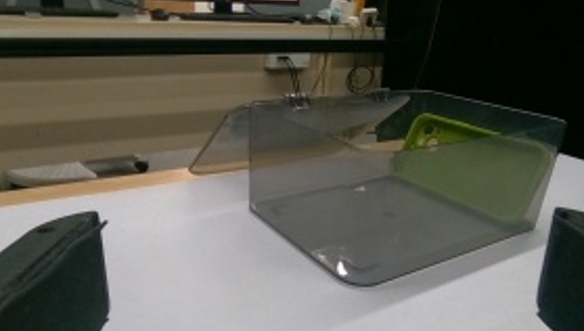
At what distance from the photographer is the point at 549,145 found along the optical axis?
1.238ft

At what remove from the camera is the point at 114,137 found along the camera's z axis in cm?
143.1

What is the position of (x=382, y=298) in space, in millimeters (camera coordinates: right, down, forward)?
(60, 89, 298)

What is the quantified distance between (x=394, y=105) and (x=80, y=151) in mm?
1170

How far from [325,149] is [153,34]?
121.7 cm

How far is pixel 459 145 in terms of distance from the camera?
1.024 feet

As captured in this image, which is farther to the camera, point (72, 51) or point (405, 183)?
point (72, 51)

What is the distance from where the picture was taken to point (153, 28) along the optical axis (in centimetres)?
137.1

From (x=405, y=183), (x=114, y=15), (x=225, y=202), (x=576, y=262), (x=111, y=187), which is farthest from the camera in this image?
(x=114, y=15)

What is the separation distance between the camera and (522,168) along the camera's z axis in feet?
1.203

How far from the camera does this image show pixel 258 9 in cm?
199.7

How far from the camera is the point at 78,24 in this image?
4.150ft

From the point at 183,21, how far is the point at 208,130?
371mm

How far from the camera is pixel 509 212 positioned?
379 millimetres

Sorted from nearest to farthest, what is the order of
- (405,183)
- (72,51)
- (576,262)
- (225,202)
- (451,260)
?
(576,262) → (405,183) → (451,260) → (225,202) → (72,51)

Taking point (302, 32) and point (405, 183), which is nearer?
point (405, 183)

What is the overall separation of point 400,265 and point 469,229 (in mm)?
71

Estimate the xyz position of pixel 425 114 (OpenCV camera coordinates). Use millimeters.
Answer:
(146, -55, 508)

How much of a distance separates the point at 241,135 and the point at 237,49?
826 millimetres

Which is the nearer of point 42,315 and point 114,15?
point 42,315

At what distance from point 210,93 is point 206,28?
0.215 meters

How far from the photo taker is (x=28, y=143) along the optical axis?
1.300 m

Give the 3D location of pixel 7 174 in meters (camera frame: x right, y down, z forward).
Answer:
(-0.888, 0.029, 1.378)
